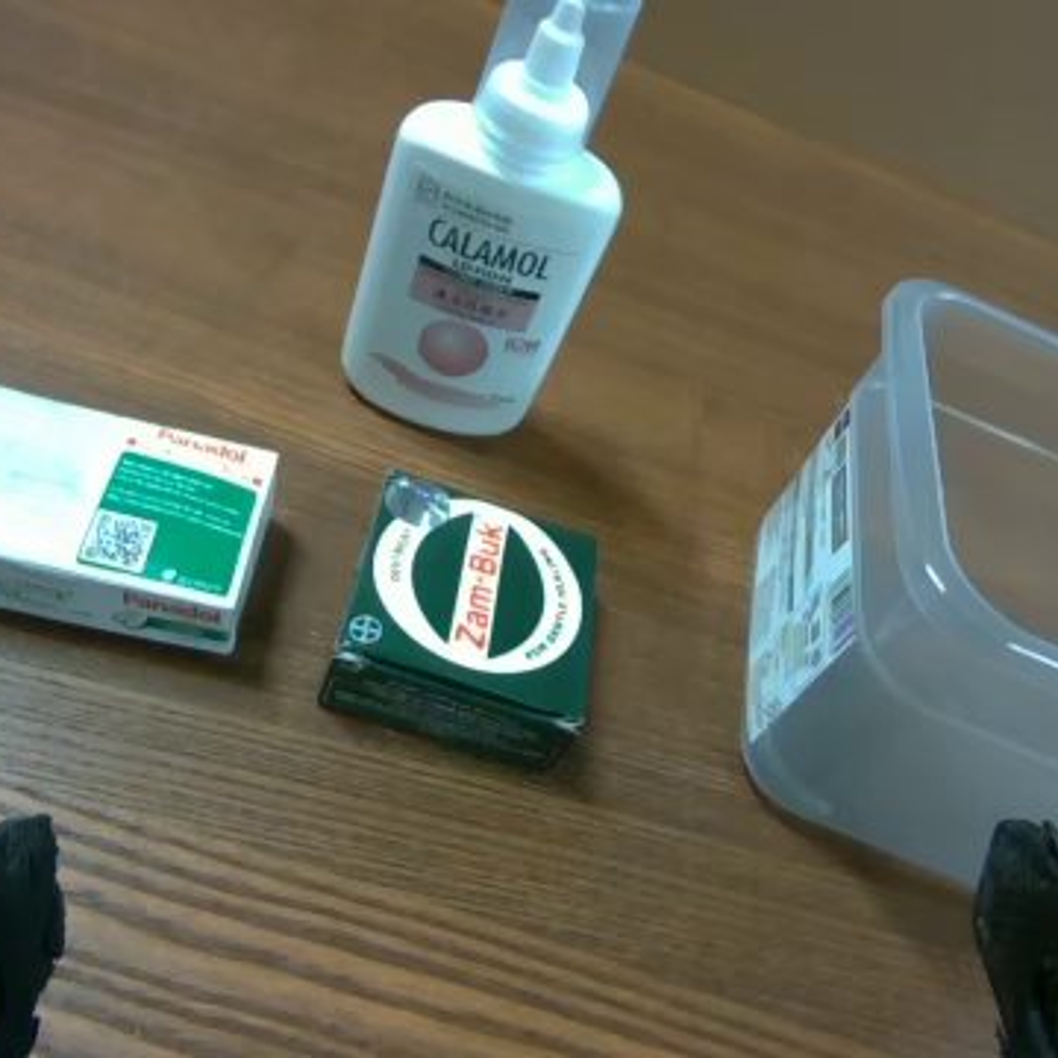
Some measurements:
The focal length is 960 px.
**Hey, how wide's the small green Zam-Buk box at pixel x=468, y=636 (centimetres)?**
6.0

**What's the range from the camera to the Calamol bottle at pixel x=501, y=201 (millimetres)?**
243

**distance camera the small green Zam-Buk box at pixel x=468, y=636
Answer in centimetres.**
23.2

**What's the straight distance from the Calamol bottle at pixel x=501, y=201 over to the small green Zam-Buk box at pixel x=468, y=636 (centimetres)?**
11.0

